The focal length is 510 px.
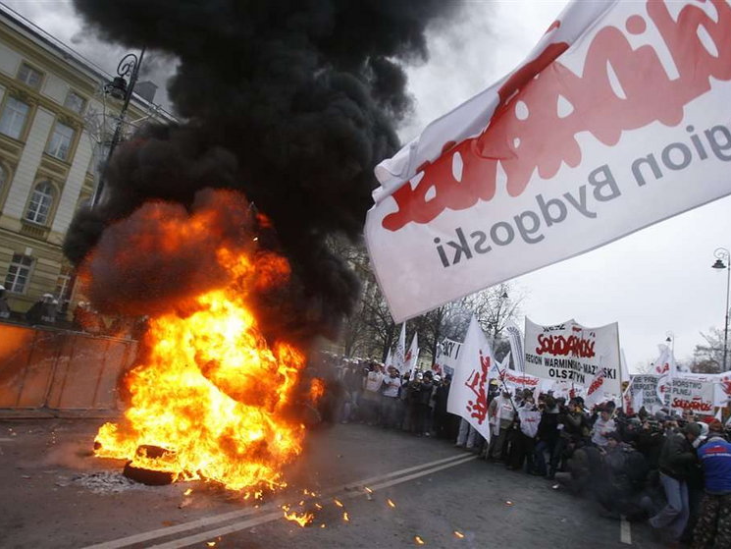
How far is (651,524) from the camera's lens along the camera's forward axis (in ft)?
26.8

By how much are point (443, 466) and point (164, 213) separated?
7.49 metres

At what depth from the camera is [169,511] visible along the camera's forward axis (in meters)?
5.35

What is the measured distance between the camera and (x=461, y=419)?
47.1 feet

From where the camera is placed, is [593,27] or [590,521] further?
[590,521]

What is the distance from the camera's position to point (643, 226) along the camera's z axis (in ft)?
8.45

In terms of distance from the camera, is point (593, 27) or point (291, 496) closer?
point (593, 27)

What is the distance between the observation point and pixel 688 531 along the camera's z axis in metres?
7.82

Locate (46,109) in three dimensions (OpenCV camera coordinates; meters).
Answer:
(-17.08, -8.84, 27.84)

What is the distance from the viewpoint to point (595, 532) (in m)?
7.42

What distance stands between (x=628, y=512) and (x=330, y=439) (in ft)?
19.5

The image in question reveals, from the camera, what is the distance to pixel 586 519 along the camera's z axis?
26.8 ft

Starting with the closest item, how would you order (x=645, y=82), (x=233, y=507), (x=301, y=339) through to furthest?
(x=645, y=82) → (x=233, y=507) → (x=301, y=339)

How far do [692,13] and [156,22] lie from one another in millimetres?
8504

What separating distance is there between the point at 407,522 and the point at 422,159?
4827 mm

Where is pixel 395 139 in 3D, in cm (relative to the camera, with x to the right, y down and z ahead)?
(58, -256, 969)

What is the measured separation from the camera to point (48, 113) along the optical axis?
27961 millimetres

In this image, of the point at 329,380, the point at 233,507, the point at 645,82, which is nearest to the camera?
the point at 645,82

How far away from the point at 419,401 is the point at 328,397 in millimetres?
3278

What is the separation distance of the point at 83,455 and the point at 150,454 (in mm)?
1368

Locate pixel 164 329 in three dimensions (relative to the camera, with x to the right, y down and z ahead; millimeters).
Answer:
(-3083, 843, 7914)

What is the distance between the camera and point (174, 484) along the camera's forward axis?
6.31m

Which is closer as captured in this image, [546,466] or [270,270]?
[270,270]
